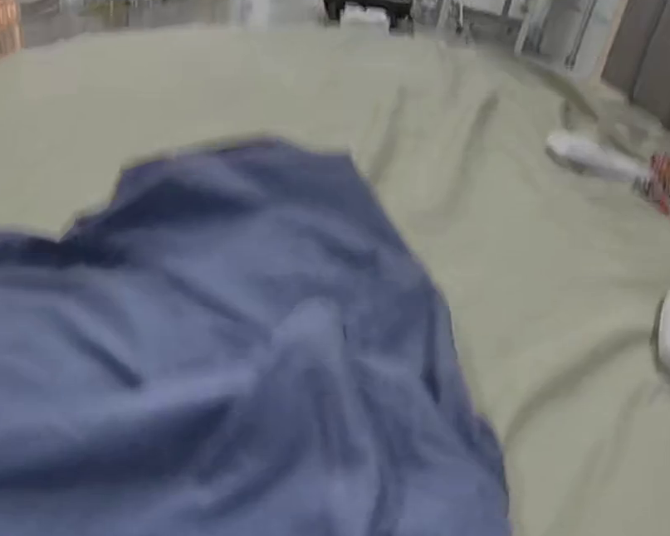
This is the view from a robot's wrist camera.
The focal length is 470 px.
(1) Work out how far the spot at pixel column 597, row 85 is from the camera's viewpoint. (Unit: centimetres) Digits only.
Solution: 84.3
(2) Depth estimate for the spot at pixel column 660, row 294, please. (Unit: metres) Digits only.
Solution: 0.321
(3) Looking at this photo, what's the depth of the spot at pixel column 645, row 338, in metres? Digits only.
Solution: 0.275
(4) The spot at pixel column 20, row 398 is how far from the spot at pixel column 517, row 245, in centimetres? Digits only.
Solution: 33.2
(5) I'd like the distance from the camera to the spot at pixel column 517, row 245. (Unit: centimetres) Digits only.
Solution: 33.7
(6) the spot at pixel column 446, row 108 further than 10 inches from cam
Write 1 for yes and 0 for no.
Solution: 1
